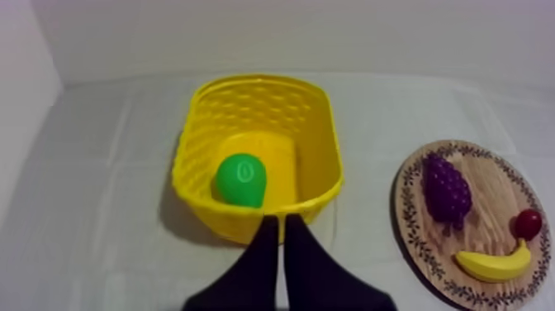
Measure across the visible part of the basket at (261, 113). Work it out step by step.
Physical size ≈ 19.2 cm
Edges: (173, 164), (339, 152)
Size in pixels = √((339 - 173)² + (164 - 152)²) = 166 px
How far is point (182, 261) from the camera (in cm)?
39.0
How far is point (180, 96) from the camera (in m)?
0.59
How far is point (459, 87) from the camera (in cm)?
68.1
